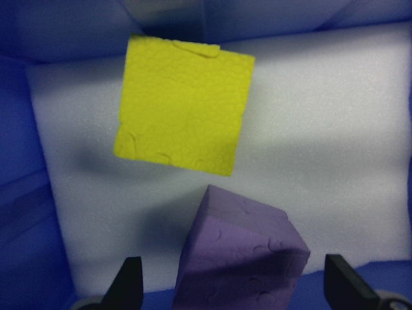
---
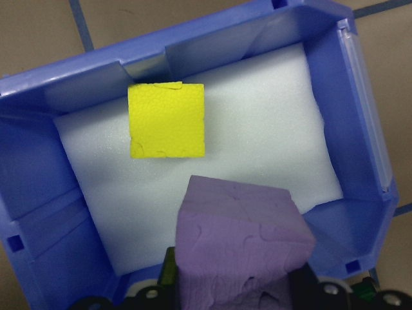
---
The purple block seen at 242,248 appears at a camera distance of 12.6 cm.
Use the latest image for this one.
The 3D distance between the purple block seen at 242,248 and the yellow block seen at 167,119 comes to 13.9 cm.
